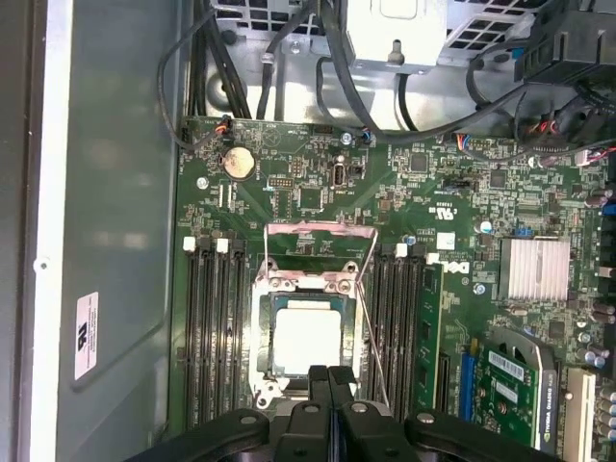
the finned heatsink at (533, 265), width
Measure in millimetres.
approx. 46 millimetres
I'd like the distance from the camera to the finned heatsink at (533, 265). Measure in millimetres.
approx. 263 millimetres
